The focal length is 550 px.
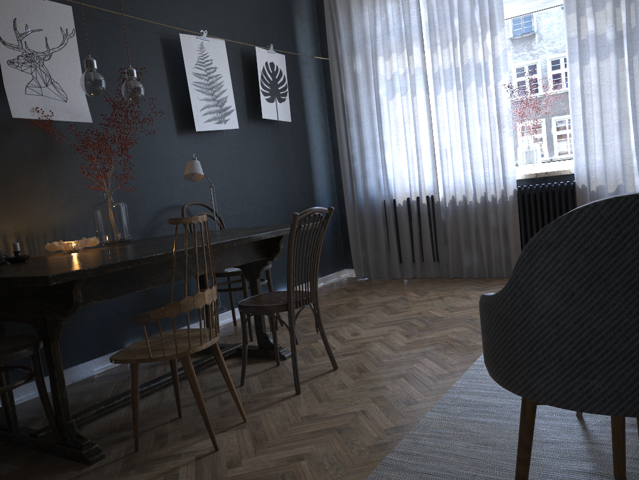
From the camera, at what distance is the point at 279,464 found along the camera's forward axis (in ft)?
6.05

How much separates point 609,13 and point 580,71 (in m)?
0.43

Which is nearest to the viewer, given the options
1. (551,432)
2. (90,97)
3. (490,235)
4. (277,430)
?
(551,432)

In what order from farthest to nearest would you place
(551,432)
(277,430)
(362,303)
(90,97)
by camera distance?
(362,303), (90,97), (277,430), (551,432)

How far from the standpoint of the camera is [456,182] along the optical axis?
15.4ft

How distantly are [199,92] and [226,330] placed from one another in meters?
1.68

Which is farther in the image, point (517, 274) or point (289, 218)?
point (289, 218)

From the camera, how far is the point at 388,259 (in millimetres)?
5229

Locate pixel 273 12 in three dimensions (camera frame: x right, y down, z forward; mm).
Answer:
(-405, -2060, 4825)

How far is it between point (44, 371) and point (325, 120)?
353cm

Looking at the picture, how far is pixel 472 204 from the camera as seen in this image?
4.66 metres

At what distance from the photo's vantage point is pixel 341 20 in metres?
5.08

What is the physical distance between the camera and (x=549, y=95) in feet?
14.8

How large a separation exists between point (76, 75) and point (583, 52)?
3.46m

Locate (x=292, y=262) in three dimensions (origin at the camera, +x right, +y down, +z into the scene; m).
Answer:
(-0.12, 0.06, 2.46)

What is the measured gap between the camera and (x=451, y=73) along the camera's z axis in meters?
4.62

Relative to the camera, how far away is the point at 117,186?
11.1 feet

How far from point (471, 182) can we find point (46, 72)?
128 inches

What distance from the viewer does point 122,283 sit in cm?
221

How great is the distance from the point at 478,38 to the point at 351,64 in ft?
3.84

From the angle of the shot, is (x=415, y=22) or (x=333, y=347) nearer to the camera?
(x=333, y=347)

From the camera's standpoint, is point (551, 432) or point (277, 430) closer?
point (551, 432)

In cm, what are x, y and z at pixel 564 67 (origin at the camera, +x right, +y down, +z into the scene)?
(200, -148, 452)
